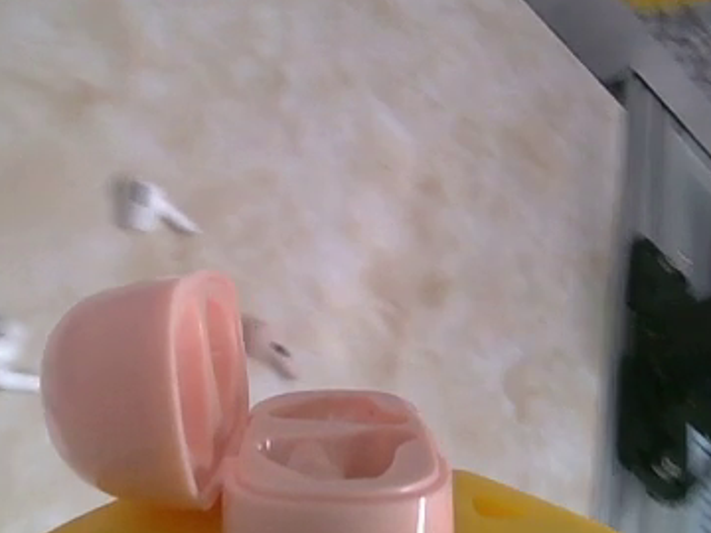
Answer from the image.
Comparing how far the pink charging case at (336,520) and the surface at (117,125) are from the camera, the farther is the surface at (117,125).
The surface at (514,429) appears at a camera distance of 440 mm.
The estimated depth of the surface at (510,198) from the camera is 523 mm.
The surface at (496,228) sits 500 mm from the camera.
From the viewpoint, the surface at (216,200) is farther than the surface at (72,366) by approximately 292 mm.
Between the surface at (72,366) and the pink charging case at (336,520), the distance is 27 mm.
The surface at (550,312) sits 504 mm from the camera.
